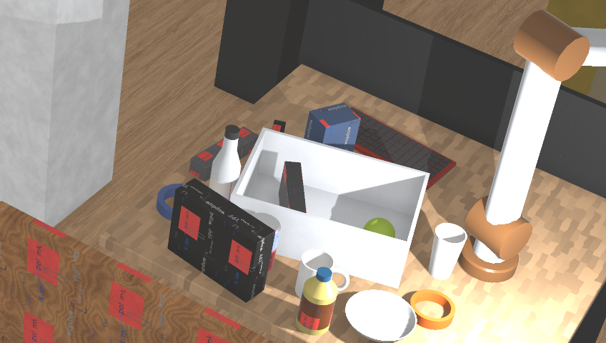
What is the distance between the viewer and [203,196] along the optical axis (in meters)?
2.660

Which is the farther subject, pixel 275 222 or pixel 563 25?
pixel 275 222

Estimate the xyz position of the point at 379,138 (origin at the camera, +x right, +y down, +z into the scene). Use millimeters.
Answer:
(182, -79, 3176)

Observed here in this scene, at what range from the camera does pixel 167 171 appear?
167.72 inches

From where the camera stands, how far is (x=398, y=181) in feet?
9.638

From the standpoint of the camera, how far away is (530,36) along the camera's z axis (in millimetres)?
2516

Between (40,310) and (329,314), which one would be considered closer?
(40,310)

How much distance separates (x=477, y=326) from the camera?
2.727m

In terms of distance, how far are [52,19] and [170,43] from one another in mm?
1385

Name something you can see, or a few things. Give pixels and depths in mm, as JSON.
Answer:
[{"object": "bottle", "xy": [317, 303], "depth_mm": 2577}, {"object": "box", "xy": [221, 239], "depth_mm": 2639}]

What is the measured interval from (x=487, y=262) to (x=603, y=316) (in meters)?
0.622

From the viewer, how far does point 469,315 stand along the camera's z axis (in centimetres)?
275.1

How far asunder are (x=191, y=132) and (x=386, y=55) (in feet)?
4.334

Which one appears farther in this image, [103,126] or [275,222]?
[103,126]

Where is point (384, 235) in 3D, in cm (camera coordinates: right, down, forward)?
(16.6, 13.0, 272.0)

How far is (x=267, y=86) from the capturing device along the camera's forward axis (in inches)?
179.54

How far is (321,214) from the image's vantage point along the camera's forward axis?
115.27 inches

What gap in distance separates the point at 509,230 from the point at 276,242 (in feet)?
1.581
